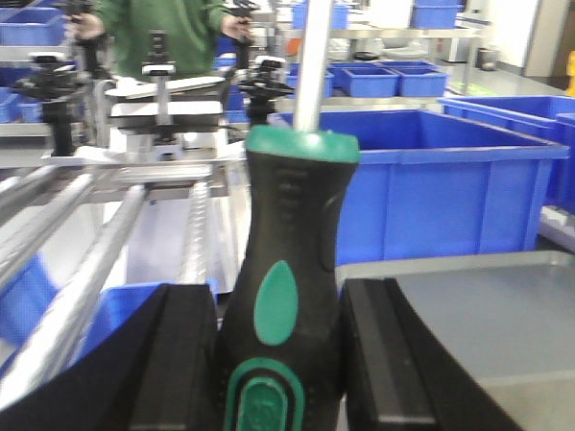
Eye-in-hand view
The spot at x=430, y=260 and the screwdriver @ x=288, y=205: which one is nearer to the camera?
The spot at x=430, y=260 and the screwdriver @ x=288, y=205 differ in depth, and the closer of them is the screwdriver @ x=288, y=205.
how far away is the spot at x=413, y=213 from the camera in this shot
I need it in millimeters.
Relative to the camera, the spot at x=413, y=213 sits at a depth of 641 millimeters.
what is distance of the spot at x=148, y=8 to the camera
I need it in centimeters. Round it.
The range from the camera to the spot at x=148, y=8 is 182 centimeters.
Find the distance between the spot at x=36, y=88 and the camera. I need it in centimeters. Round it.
The depth of the spot at x=36, y=88 is 119 centimeters.
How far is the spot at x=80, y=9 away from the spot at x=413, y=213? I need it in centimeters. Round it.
Between the spot at x=80, y=9 and the spot at x=413, y=213, the distance is 151 centimeters.
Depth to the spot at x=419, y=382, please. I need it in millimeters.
The spot at x=419, y=382 is at a depth of 79 millimeters.
